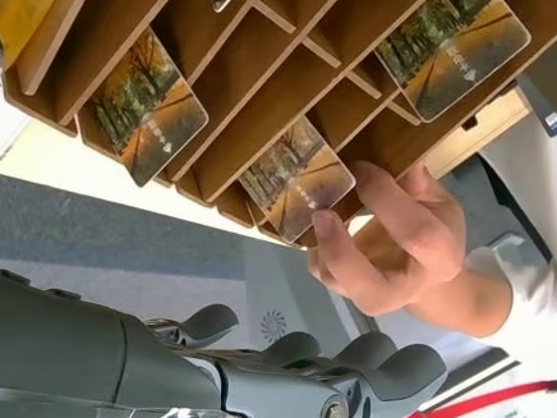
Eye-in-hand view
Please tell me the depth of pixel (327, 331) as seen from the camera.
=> 161.8 cm
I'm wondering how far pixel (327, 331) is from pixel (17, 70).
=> 145.2 cm
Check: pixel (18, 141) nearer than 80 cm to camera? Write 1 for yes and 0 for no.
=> 1
